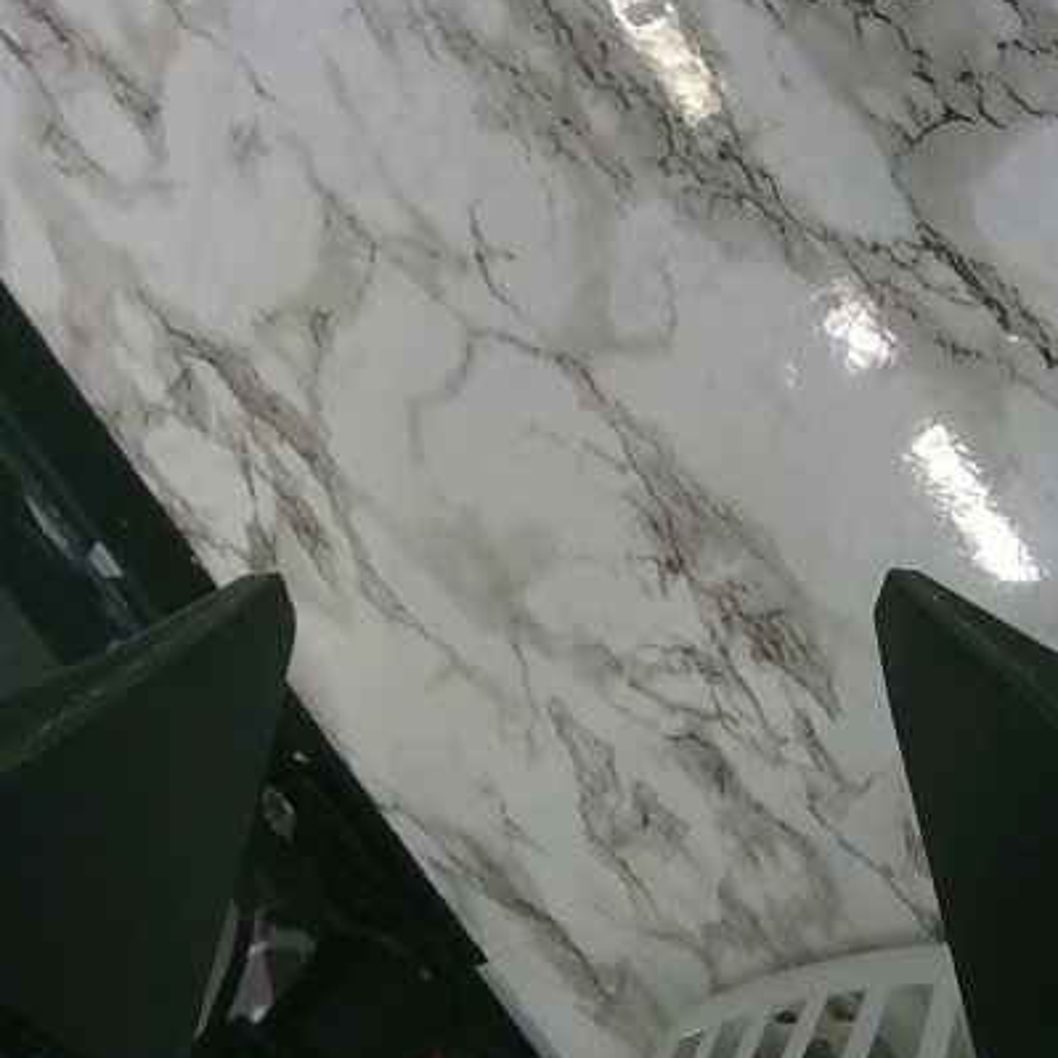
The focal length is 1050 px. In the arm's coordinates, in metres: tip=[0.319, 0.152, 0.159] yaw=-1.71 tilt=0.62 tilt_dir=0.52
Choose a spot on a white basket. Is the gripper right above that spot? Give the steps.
White basket: pixel (860, 1022)
Where the gripper would land: (819, 337)
Error right in the image ≈ 0.034 m
Error up in the image ≈ -0.190 m
Image right, in the arm's axes = (cos(yaw), sin(yaw)) = (cos(-1.71), sin(-1.71)) = (-0.139, -0.990)
Image up, in the arm's axes = (-sin(yaw), cos(yaw)) = (0.990, -0.139)
Move = error right × image right + error up × image up = 0.034 × (-0.139, -0.990) + (-0.190) × (0.990, -0.139) = (-0.193, -0.007) m
Target = tip + move = (0.319, 0.152) + (-0.193, -0.007) = (0.126, 0.145) m
Length of the move = √((-0.193)² + (-0.007)²) = 0.193 m
Lined up (within 0.02 m)? 0.193 ≥ 0.02, so no
